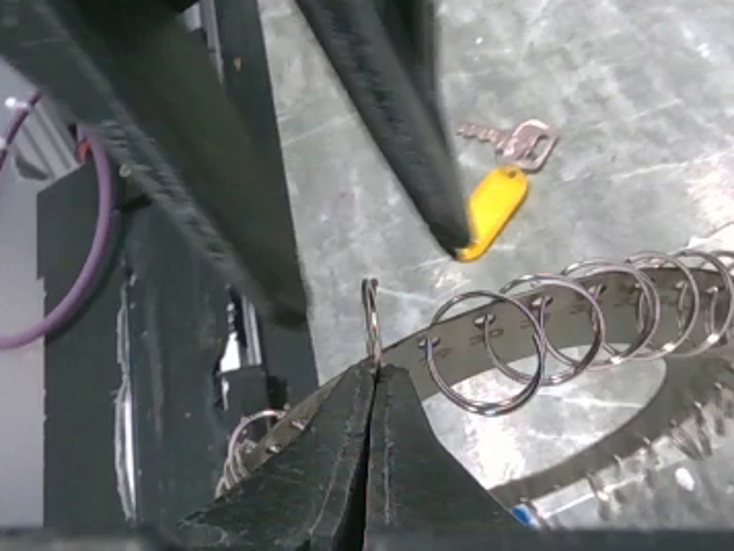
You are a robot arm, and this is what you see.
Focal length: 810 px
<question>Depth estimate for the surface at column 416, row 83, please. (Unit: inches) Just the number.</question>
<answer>5</answer>
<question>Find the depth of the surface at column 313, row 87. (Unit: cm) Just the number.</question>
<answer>44</answer>
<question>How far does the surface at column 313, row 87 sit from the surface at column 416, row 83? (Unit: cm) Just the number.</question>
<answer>33</answer>
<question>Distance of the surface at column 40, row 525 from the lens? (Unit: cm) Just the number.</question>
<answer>40</answer>
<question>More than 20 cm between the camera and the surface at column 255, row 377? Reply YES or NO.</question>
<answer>YES</answer>
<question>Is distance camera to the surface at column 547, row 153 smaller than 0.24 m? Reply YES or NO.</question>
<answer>NO</answer>
